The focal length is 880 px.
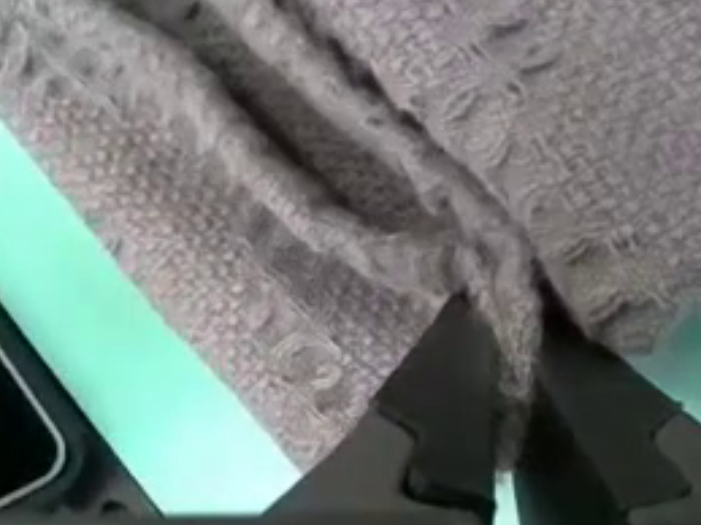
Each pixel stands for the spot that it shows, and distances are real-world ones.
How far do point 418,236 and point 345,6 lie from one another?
0.104ft

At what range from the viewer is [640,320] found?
0.10 meters

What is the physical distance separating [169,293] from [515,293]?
5.6 cm

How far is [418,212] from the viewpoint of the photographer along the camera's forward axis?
11.4 cm

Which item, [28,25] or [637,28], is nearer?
[637,28]

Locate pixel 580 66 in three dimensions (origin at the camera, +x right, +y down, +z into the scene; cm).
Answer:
(2.8, -2.3, 10.1)

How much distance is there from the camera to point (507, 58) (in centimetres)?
10.4

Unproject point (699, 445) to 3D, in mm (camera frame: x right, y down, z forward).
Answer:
(27, 14, 67)

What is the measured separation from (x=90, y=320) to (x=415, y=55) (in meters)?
0.08

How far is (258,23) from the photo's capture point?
118mm

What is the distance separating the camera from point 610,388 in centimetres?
7.7

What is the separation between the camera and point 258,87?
0.12 m

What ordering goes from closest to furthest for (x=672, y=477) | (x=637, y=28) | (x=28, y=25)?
(x=672, y=477)
(x=637, y=28)
(x=28, y=25)

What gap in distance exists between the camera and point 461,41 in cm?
10.6

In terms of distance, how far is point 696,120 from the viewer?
0.10 metres

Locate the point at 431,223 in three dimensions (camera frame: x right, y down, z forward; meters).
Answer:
(0.011, -0.005, 0.113)

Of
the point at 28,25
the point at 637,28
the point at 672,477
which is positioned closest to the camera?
the point at 672,477

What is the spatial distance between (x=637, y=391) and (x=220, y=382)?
7.5 centimetres

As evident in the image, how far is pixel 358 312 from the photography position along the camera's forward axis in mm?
118

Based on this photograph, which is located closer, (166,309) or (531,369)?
(531,369)

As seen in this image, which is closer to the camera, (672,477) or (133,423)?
(672,477)

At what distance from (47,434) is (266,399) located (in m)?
0.04

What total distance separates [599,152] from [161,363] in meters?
0.08
